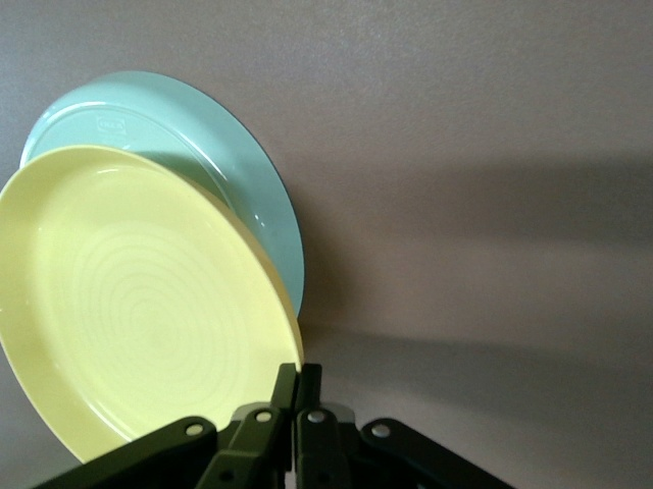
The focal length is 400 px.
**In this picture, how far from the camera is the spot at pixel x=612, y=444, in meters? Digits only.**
0.168

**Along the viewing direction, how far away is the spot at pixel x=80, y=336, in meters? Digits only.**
0.211

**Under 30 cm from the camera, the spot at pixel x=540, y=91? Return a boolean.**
True

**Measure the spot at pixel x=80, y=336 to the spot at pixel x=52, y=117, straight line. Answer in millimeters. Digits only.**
115

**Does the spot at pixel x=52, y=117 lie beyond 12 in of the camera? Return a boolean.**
False

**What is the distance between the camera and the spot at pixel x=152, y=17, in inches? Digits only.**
7.1

